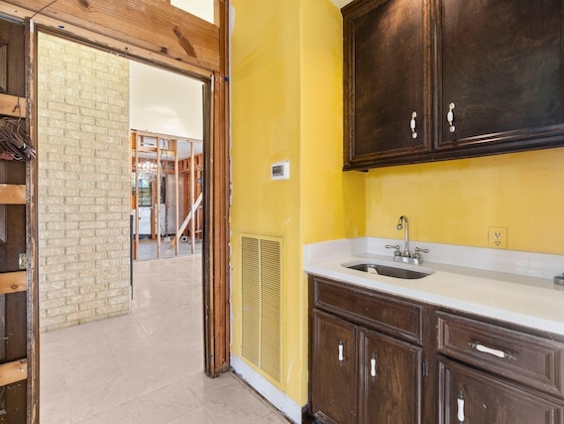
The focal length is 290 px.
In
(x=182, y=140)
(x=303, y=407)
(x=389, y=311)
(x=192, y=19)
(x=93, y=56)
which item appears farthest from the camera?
(x=182, y=140)

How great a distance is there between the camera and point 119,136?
3330mm

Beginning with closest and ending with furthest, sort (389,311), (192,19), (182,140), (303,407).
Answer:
1. (389,311)
2. (303,407)
3. (192,19)
4. (182,140)

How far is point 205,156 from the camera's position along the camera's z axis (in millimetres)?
2184

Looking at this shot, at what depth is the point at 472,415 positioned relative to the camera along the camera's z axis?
107 centimetres

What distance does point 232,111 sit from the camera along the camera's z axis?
7.30 ft

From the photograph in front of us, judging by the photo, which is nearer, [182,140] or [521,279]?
[521,279]

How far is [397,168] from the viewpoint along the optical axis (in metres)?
1.98

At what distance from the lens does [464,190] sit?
1690 mm

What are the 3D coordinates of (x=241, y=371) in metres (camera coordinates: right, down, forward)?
(-0.31, 1.21, 2.17)

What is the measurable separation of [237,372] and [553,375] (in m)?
1.90

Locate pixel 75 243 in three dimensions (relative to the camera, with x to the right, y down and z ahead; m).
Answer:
(-2.26, 0.35, 3.07)

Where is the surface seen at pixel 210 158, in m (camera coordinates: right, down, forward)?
(-0.54, -0.41, 2.15)

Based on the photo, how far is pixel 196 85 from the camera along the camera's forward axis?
4.76m

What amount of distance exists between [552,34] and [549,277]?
1.06 m

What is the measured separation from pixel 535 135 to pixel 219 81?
1926 millimetres

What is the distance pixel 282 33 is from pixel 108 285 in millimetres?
3202

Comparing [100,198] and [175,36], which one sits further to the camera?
[100,198]

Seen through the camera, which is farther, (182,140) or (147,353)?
(182,140)

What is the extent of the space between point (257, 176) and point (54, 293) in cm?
267

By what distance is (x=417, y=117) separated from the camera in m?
1.55

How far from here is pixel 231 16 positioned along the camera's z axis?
7.18ft

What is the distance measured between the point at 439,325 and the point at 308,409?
994 millimetres
